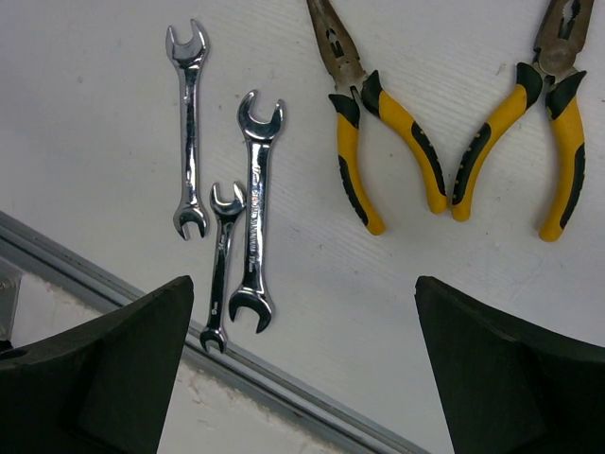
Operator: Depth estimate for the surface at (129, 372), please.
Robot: 3.8in
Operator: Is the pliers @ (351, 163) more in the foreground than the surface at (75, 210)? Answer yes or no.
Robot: Yes
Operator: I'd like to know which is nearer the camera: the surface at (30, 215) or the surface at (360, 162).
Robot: The surface at (360, 162)
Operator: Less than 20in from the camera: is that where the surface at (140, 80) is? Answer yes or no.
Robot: Yes
